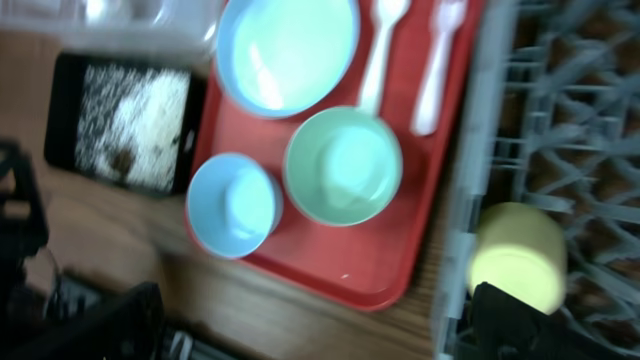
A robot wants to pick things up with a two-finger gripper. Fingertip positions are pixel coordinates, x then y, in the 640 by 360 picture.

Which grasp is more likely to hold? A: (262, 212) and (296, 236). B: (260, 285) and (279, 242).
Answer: A

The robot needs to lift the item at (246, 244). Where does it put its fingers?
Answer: [[239, 210], [292, 177]]

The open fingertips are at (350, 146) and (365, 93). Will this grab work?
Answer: Yes

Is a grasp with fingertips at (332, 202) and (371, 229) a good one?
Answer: No

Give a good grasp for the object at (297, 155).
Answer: [[336, 100], [349, 140]]

